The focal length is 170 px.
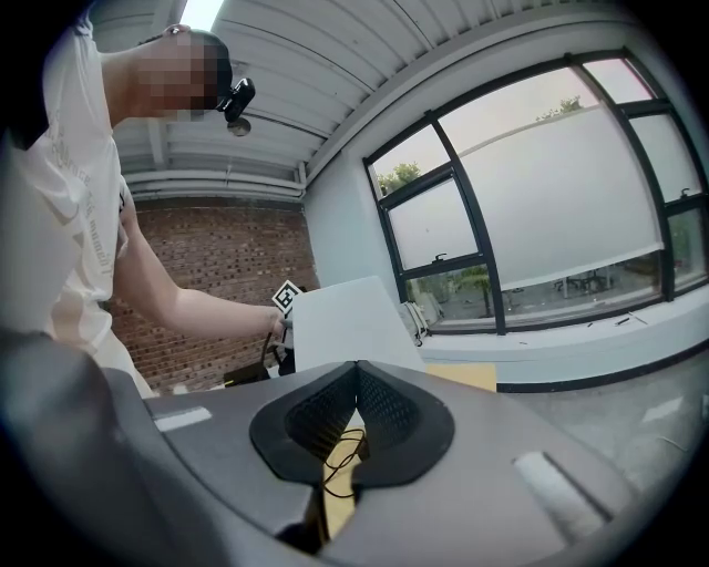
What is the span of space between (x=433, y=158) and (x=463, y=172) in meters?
0.374

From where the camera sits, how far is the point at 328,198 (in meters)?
2.028

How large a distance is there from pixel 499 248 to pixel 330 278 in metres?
1.881

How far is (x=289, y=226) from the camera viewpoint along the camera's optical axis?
225.6 cm

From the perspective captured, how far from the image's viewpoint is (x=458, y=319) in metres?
1.482

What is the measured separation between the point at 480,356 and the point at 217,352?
2449mm

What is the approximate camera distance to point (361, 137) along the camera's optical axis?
151.8 cm

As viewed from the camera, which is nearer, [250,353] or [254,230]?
[250,353]

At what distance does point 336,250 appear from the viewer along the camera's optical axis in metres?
2.054

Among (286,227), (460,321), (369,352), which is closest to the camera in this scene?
(369,352)

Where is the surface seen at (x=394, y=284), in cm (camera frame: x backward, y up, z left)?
(-176.7, -7.3, -40.1)

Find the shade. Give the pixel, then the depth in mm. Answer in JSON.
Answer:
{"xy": [342, 322], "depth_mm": 211}

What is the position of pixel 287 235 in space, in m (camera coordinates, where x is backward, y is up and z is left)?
(-2.211, 0.588, 0.981)

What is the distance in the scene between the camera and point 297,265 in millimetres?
2241

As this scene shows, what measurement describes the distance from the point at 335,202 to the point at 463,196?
4.633ft

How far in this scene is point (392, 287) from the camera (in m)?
1.732

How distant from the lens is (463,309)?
142.7 centimetres

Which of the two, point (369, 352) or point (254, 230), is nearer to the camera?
point (369, 352)
